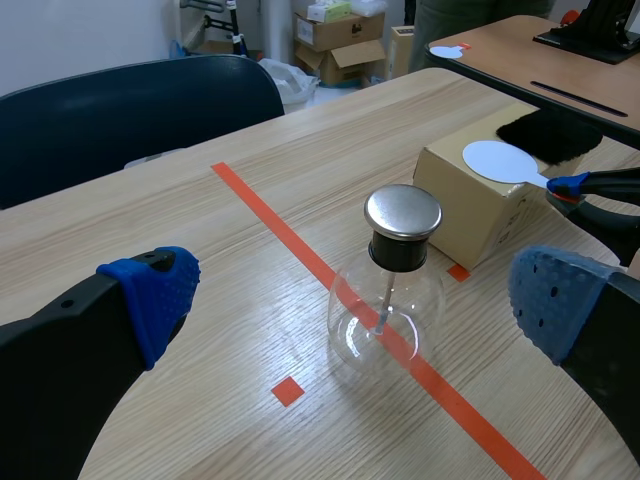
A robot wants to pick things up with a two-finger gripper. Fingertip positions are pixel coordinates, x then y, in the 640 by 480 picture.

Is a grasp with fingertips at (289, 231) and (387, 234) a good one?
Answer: No

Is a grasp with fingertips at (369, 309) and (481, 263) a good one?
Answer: No

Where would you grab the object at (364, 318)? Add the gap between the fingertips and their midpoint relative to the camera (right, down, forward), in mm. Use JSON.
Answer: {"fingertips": [[347, 243], [446, 244]], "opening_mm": 67, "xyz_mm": [49, -3, 263]}

